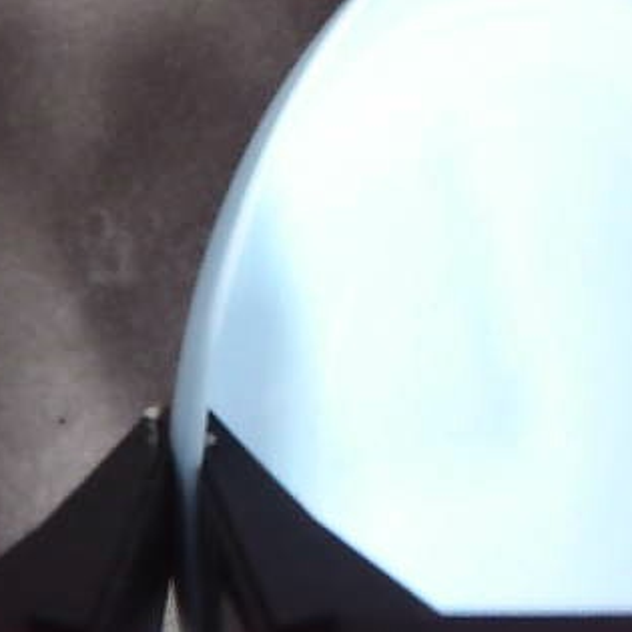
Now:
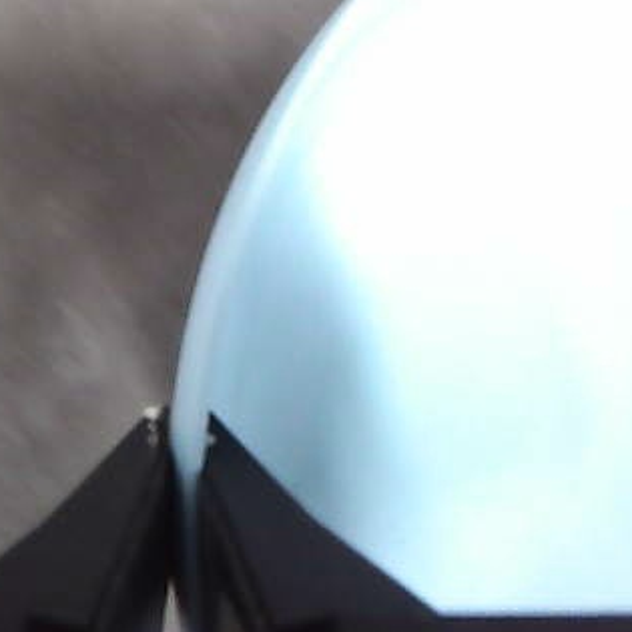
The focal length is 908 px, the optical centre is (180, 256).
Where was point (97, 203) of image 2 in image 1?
[139, 118]
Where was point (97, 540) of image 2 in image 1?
on the gripper
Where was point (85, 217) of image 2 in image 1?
[126, 130]
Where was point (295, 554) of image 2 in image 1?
on the gripper
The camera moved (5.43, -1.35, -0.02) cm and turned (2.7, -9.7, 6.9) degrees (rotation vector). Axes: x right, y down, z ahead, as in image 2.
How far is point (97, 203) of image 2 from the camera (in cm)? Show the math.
Same point in image 1: (139, 118)
Lens distortion: small
Corrected for the turn = (139, 118) rotated by (-2.7, 9.7, -6.9) degrees = (279, 158)
Disparity in x = 279 - 97 = 182 px
Pixels from centre = 279 - 180 = 99 px
Depth = (focal length · move right - pixels from centre · move ahead) / disparity = (908 · 5.43 - 99 · (-0.02)) / 182 = (4930.44 - (-1.98)) / 182 = 4932.42 / 182 = 27.1 cm
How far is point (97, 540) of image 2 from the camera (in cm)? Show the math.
Same point in image 1: it moves with the camera, so can't triangulate
Depth by eye ≈ 9.2 cm
